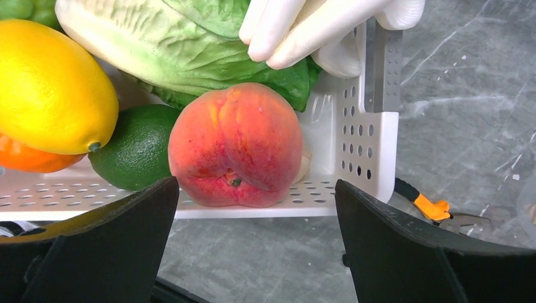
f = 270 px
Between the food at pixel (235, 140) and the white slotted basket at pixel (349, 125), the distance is 11.4 cm.
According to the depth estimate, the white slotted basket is 21.5 cm from the camera.
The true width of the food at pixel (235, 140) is 7.1 cm.
